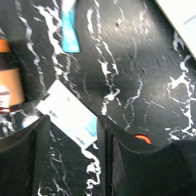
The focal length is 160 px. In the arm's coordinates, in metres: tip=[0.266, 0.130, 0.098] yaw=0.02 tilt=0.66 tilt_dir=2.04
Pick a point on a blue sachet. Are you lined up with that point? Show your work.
Blue sachet: at (70, 24)
Going straight down, the gripper lands at: (93, 95)
Gap right in the picture ~ -0.030 m
Gap up in the picture ~ 0.091 m
Picture right, in the arm's axes = (cos(yaw), sin(yaw)) = (cos(0.02), sin(0.02)) = (1.000, 0.020)
Picture up, in the arm's axes = (-sin(yaw), cos(yaw)) = (-0.020, 1.000)
Move = gap right * picture right + gap up * picture up = -0.030 * (1.000, 0.020) + 0.091 * (-0.020, 1.000) = (-0.032, 0.090) m
Target = tip + move = (0.266, 0.130) + (-0.032, 0.090) = (0.234, 0.220) m
Length of the move = sqrt((-0.032)**2 + 0.090**2) = 0.096 m
Lined up (within 0.02 m)? 0.096 >= 0.02, so no
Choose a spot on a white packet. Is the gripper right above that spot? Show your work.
White packet: at (70, 118)
Going straight down, the gripper lands at: (93, 95)
Gap right in the picture ~ -0.036 m
Gap up in the picture ~ -0.039 m
Picture right, in the arm's axes = (cos(yaw), sin(yaw)) = (cos(0.02), sin(0.02)) = (1.000, 0.020)
Picture up, in the arm's axes = (-sin(yaw), cos(yaw)) = (-0.020, 1.000)
Move = gap right * picture right + gap up * picture up = -0.036 * (1.000, 0.020) + (-0.039) * (-0.020, 1.000) = (-0.035, -0.040) m
Target = tip + move = (0.266, 0.130) + (-0.035, -0.040) = (0.231, 0.090) m
Length of the move = sqrt((-0.035)**2 + (-0.040)**2) = 0.053 m
Lined up (within 0.02 m)? 0.053 >= 0.02, so no
